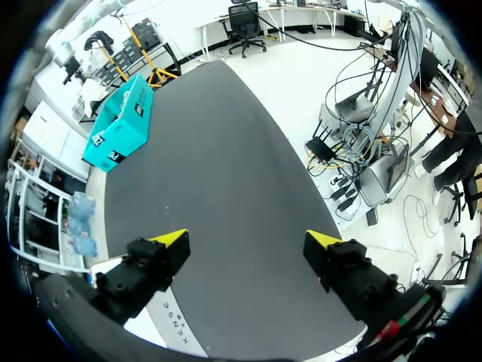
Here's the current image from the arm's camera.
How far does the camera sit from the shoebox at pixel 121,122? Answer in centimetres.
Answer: 37.8 centimetres
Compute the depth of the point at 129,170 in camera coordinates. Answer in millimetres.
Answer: 475 millimetres
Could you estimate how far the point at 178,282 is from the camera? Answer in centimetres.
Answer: 29.7 centimetres
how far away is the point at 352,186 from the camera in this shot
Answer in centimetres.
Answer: 83.6 centimetres
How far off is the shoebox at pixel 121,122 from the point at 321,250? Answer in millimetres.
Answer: 581 millimetres
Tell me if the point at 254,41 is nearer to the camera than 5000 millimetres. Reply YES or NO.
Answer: YES
